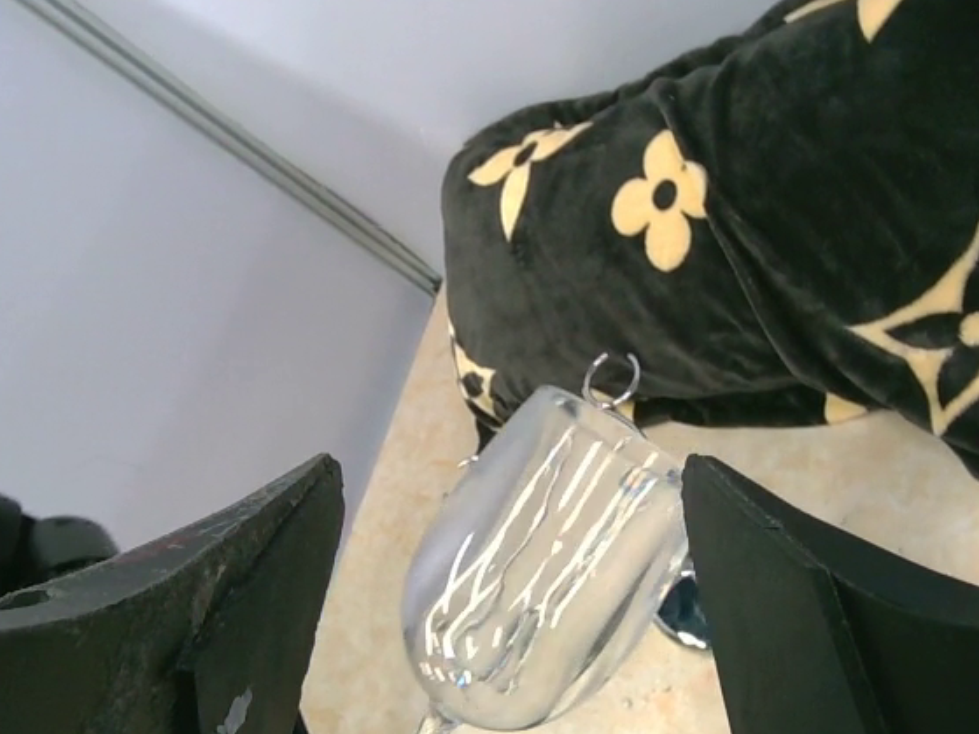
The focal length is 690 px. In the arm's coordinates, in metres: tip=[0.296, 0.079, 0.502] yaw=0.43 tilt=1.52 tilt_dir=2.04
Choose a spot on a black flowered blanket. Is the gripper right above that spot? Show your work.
Black flowered blanket: pixel (827, 221)
Going straight down, the gripper lands at: (596, 516)
Error right in the image ≈ 0.056 m
Error up in the image ≈ 0.302 m
Image right, in the arm's axes = (cos(yaw), sin(yaw)) = (cos(0.43), sin(0.43)) = (0.909, 0.417)
Image up, in the arm's axes = (-sin(yaw), cos(yaw)) = (-0.417, 0.909)
Move = error right × image right + error up × image up = 0.056 × (0.909, 0.417) + 0.302 × (-0.417, 0.909) = (-0.075, 0.298) m
New position = tip + move = (0.296, 0.079) + (-0.075, 0.298) = (0.221, 0.377) m
Distance to move = √((-0.075)² + 0.298²) = 0.307 m
Lined up (within 0.02 m)? 0.307 ≥ 0.02, so no
